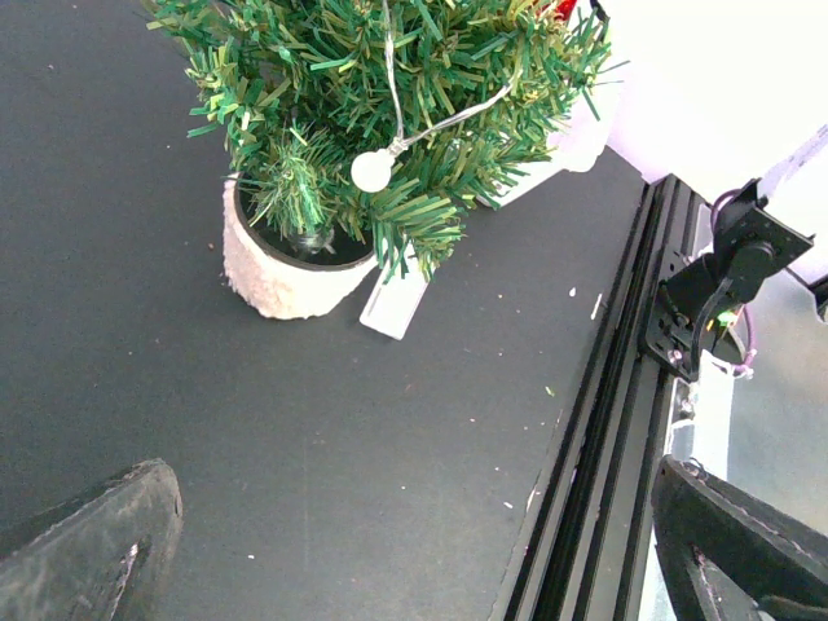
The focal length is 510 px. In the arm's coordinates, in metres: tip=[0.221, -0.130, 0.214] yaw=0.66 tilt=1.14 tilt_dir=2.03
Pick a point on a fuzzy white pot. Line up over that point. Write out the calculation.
Fuzzy white pot: pixel (278, 272)
Where the gripper would land: (243, 617)
Gap right in the image ≈ -0.025 m (measured in the arm's xy plane; from this camera angle, the point appears right of the landing spot)
Gap up in the image ≈ 0.161 m
Image right, in the arm's axes = (cos(yaw), sin(yaw)) = (cos(0.66), sin(0.66)) = (0.790, 0.613)
Image up, in the arm's axes = (-sin(yaw), cos(yaw)) = (-0.613, 0.790)
Move = gap right × image right + gap up × image up = -0.025 × (0.790, 0.613) + 0.161 × (-0.613, 0.790) = (-0.118, 0.112) m
New position = tip + move = (0.221, -0.130) + (-0.118, 0.112) = (0.103, -0.018) m
Distance to move = √((-0.118)² + 0.112²) = 0.163 m
Lined up already (within 0.02 m)? 0.163 ≥ 0.02, so no
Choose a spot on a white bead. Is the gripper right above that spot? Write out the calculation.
White bead: pixel (371, 170)
Where the gripper would land: (243, 617)
Gap right in the image ≈ -0.007 m (measured in the arm's xy plane; from this camera angle, the point appears right of the landing spot)
Gap up in the image ≈ 0.133 m
Image right, in the arm's axes = (cos(yaw), sin(yaw)) = (cos(0.66), sin(0.66)) = (0.790, 0.613)
Image up, in the arm's axes = (-sin(yaw), cos(yaw)) = (-0.613, 0.790)
Move = gap right × image right + gap up × image up = -0.007 × (0.790, 0.613) + 0.133 × (-0.613, 0.790) = (-0.087, 0.101) m
New position = tip + move = (0.221, -0.130) + (-0.087, 0.101) = (0.134, -0.029) m
Distance to move = √((-0.087)² + 0.101²) = 0.133 m
Lined up (within 0.02 m)? 0.133 ≥ 0.02, so no
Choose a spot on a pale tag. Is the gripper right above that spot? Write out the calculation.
Pale tag: pixel (395, 304)
Where the gripper would land: (243, 617)
Gap right in the image ≈ 0.068 m
Gap up in the image ≈ 0.215 m
Image right, in the arm's axes = (cos(yaw), sin(yaw)) = (cos(0.66), sin(0.66)) = (0.790, 0.613)
Image up, in the arm's axes = (-sin(yaw), cos(yaw)) = (-0.613, 0.790)
Move = gap right × image right + gap up × image up = 0.068 × (0.790, 0.613) + 0.215 × (-0.613, 0.790) = (-0.078, 0.212) m
New position = tip + move = (0.221, -0.130) + (-0.078, 0.212) = (0.143, 0.082) m
Distance to move = √((-0.078)² + 0.212²) = 0.226 m
Lined up (within 0.02 m)? 0.226 ≥ 0.02, so no
